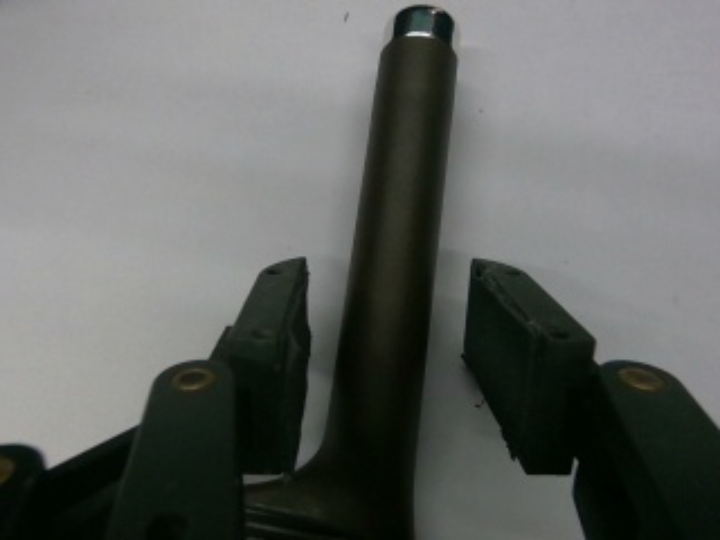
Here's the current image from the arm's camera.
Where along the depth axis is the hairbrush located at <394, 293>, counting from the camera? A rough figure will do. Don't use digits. Ten centimetres.
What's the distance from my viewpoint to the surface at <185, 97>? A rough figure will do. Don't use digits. Thirteen centimetres.
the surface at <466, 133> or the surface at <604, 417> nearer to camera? The surface at <604, 417>.
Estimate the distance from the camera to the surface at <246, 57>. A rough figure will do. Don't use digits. Fourteen centimetres.
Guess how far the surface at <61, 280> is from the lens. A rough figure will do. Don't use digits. Twelve centimetres.
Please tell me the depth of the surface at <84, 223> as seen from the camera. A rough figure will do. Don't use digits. Twelve centimetres.
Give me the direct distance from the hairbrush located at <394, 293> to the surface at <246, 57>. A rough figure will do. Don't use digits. Eight centimetres.
